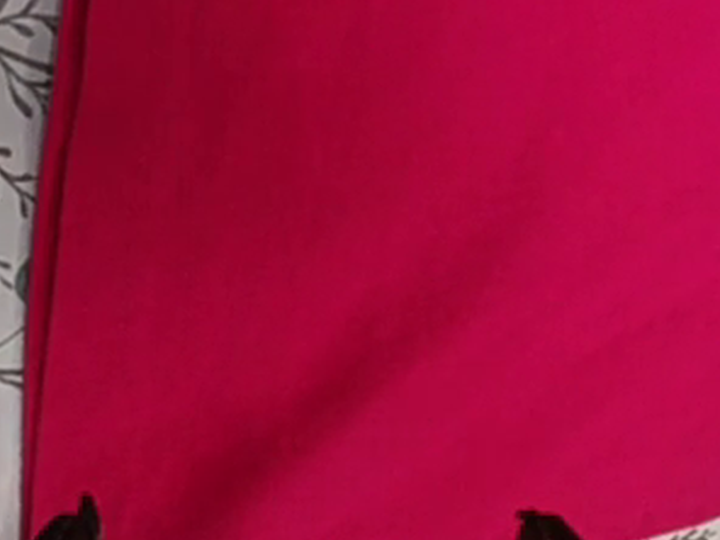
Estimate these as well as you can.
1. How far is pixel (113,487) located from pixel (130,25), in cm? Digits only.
9.1
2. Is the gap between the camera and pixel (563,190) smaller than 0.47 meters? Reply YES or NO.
YES
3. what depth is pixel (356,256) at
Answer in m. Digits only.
0.174
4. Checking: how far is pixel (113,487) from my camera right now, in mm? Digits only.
159
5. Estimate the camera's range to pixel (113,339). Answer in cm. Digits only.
15.2
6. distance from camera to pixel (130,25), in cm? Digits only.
13.9
